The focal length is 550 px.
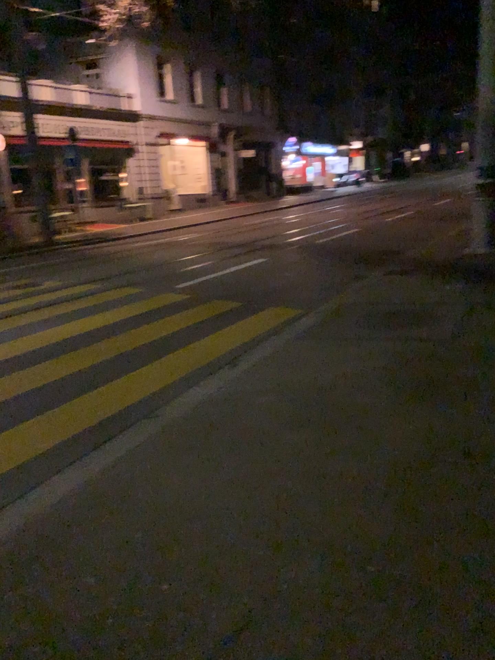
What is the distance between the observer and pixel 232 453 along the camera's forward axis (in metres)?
3.51

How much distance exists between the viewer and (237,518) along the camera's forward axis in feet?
9.12

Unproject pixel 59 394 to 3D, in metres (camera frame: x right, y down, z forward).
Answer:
(-1.64, 0.63, 4.81)

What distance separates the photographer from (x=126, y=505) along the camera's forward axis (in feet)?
9.91

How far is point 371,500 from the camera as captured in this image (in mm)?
2809

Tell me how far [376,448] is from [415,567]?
110 centimetres

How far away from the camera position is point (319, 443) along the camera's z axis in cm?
351

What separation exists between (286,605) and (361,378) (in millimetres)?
2635

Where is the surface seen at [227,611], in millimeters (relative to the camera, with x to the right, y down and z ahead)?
(-76, 1117, 2125)

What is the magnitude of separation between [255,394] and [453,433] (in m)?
1.62

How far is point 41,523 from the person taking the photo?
293 centimetres

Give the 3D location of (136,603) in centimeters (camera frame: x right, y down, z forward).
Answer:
(-45, 114, 223)

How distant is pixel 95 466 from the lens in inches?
140

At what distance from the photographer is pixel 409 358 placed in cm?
492

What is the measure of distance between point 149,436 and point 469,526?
2232 millimetres

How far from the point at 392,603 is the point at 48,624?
4.37 feet

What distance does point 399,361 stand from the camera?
4.88 m
